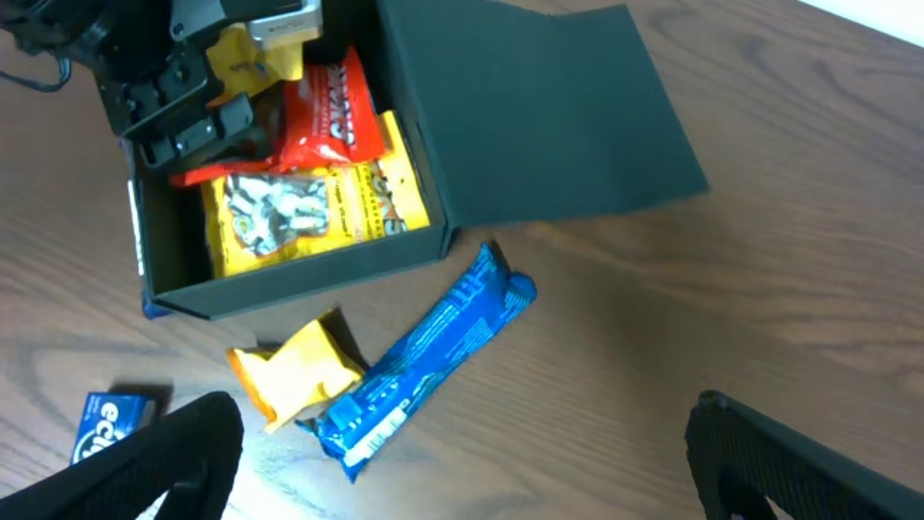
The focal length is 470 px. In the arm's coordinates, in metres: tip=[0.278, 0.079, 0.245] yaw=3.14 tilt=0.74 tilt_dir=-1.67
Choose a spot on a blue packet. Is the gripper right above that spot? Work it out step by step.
Blue packet: at (488, 296)
Going straight down, the gripper lands at: (427, 412)
Offset right in the image ≈ 0.038 m
Offset up in the image ≈ 0.075 m
Image right, in the arm's axes = (cos(yaw), sin(yaw)) = (cos(3.14), sin(3.14)) = (-1.000, 0.002)
Image up, in the arm's axes = (-sin(yaw), cos(yaw)) = (-0.002, -1.000)
Move = offset right × image right + offset up × image up = 0.038 × (-1.000, 0.002) + 0.075 × (-0.002, -1.000) = (-0.038, -0.075) m
Goal = tip + move = (0.278, 0.079) + (-0.038, -0.075) = (0.240, 0.004) m
Distance to move = √((-0.038)² + (-0.075)²) = 0.084 m
Lined up (within 0.02 m)? 0.084 ≥ 0.02, so no
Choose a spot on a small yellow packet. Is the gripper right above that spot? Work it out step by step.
Small yellow packet: at (293, 377)
Going straight down, the gripper lands at: (427, 412)
Offset right in the image ≈ -0.088 m
Offset up in the image ≈ 0.021 m
Image right, in the arm's axes = (cos(yaw), sin(yaw)) = (cos(3.14), sin(3.14)) = (-1.000, 0.002)
Image up, in the arm's axes = (-sin(yaw), cos(yaw)) = (-0.002, -1.000)
Move = offset right × image right + offset up × image up = -0.088 × (-1.000, 0.002) + 0.021 × (-0.002, -1.000) = (0.088, -0.021) m
Goal = tip + move = (0.278, 0.079) + (0.088, -0.021) = (0.366, 0.058) m
Distance to move = √(0.088² + (-0.021)²) = 0.090 m
Lined up (within 0.02 m)? 0.090 ≥ 0.02, so no
